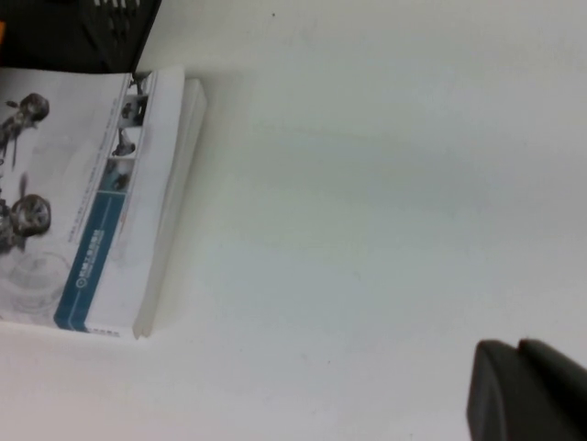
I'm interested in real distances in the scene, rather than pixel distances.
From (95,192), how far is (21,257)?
0.064 metres

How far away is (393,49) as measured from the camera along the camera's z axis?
454 millimetres

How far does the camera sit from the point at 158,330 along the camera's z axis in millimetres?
376

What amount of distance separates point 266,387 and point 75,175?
0.197 meters

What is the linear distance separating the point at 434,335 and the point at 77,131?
0.288 m

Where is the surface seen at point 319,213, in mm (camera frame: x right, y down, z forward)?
(20, -14, 402)

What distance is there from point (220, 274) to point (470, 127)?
0.708 feet

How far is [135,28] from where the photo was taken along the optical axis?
458 mm

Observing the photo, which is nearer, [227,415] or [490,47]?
[227,415]

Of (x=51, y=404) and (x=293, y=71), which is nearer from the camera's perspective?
(x=51, y=404)

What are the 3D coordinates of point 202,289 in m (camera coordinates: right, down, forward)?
(-0.062, 0.040, 0.385)

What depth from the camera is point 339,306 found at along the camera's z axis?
0.374 meters

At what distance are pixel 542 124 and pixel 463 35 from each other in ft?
0.326

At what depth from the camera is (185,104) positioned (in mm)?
405

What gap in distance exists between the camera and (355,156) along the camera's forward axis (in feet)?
1.371

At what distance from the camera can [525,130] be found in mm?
416

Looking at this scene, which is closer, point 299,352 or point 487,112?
point 299,352

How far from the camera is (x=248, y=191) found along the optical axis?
1.355ft

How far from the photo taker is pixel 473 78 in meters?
0.437

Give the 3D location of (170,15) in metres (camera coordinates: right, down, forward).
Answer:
(-0.105, -0.188, 0.486)

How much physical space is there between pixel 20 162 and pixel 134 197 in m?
0.091
